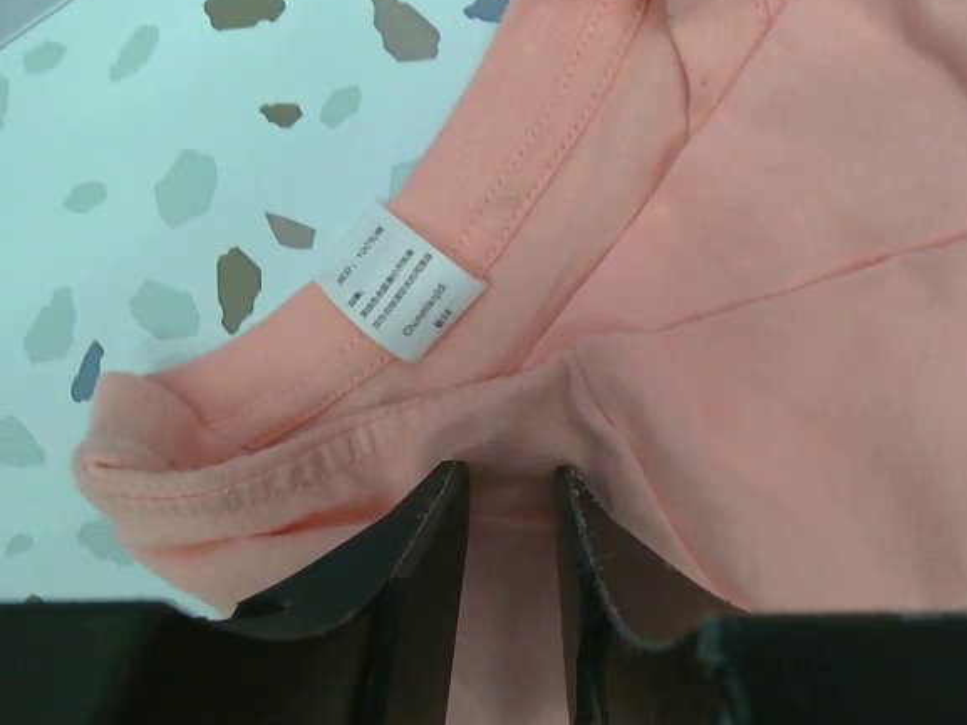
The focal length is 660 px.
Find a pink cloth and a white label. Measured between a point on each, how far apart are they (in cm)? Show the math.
Pink cloth: at (758, 200), depth ≈ 14.7 cm
White label: at (399, 288), depth ≈ 15.1 cm
Gap across the image ≈ 8.4 cm
Depth gap = 15.1 − 14.7 = 0.4 cm
Straight-line distance = √(gap across the image² + depth gap²) = √(8.4² + 0.4²) = 8.4 cm
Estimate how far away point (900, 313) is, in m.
0.144
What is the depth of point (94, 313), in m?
0.164
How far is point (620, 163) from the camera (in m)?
0.150
